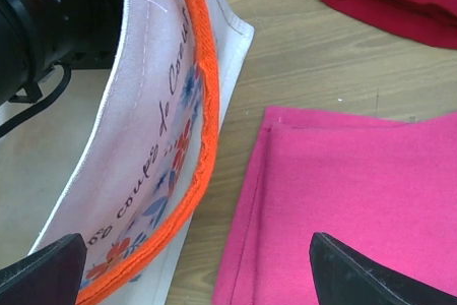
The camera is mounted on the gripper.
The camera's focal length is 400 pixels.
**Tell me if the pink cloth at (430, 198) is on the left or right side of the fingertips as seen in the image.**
right

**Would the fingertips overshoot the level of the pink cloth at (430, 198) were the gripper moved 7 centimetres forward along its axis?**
no

